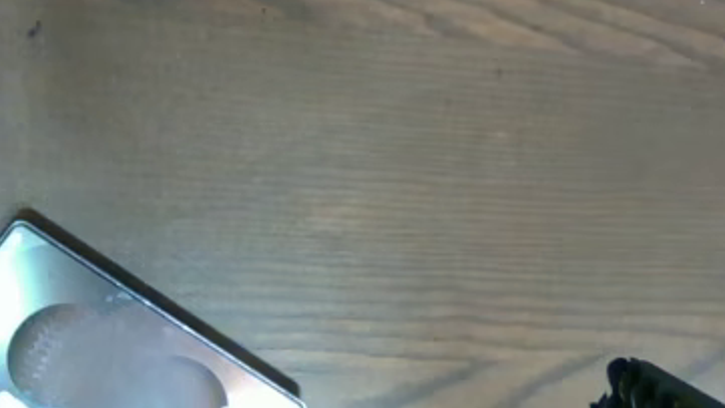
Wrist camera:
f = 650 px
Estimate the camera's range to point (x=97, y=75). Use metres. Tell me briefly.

The distance from the camera to point (x=97, y=75) is 0.293m.

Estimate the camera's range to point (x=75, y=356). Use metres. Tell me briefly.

The distance from the camera to point (x=75, y=356) is 0.283m.

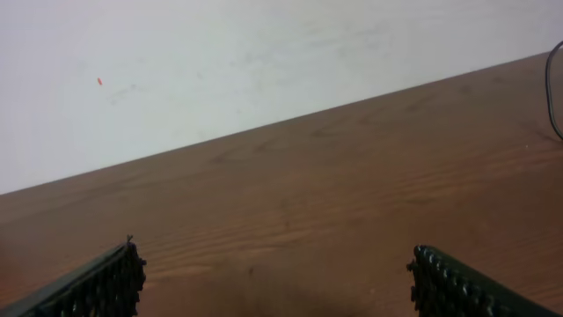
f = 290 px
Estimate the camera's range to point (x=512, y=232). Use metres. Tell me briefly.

The distance from the camera to point (x=512, y=232) is 0.284m.

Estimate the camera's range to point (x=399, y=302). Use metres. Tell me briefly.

The distance from the camera to point (x=399, y=302) is 0.247m.

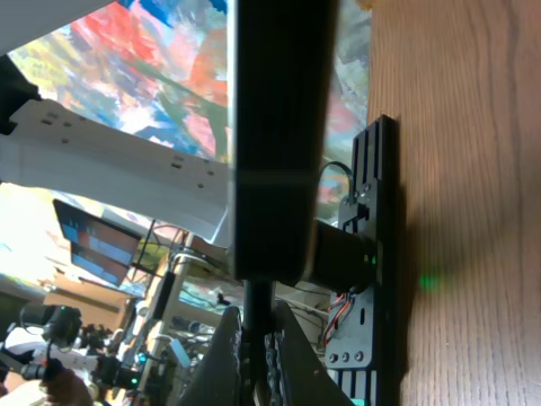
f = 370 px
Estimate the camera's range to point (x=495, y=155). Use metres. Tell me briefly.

The distance from the camera to point (x=495, y=155) is 0.318m.

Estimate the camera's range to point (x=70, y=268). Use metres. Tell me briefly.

The distance from the camera to point (x=70, y=268) is 2.801m.

